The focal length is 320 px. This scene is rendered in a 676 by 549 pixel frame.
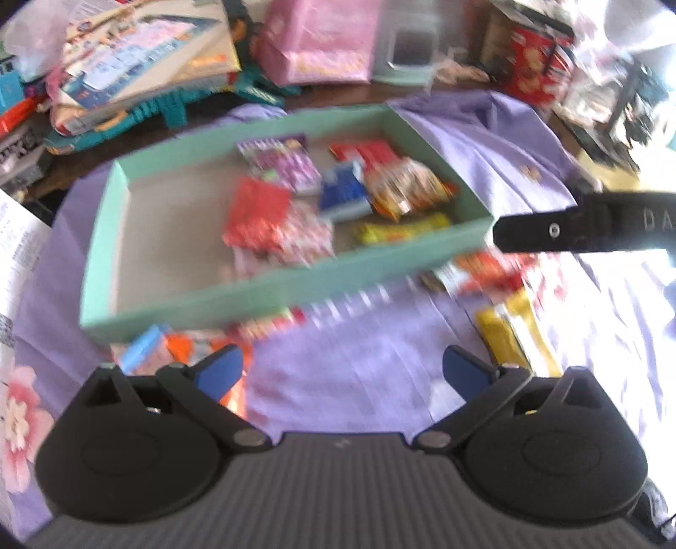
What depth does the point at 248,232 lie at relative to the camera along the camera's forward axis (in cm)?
27.5

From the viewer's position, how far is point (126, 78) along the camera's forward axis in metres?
0.326

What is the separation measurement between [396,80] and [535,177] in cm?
34.9

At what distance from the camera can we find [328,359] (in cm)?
24.2

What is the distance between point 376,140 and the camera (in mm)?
425

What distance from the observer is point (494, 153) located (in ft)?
1.497

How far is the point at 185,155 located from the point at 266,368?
28.5 centimetres

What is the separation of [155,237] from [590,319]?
498mm

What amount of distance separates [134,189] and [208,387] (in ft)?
1.202

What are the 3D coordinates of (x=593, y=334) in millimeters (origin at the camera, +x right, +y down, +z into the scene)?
(280, 68, 260)

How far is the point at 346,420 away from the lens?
0.213 m

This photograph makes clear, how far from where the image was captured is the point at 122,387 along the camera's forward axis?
0.070 meters

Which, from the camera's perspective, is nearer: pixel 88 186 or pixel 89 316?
pixel 89 316

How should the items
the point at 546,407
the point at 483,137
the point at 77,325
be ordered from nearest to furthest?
the point at 546,407, the point at 77,325, the point at 483,137

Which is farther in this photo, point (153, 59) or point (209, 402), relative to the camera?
point (153, 59)

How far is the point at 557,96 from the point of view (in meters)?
0.600

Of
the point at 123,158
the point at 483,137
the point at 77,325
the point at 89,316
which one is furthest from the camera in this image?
the point at 483,137

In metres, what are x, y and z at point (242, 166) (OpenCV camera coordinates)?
(-0.127, -0.137, 0.376)

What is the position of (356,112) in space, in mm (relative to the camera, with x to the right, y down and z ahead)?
(21, -216, 387)

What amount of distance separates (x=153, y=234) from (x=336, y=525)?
348 millimetres

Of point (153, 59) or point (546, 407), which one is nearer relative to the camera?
point (546, 407)

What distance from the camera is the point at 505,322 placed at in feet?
0.802

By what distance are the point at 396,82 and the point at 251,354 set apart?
60.7cm
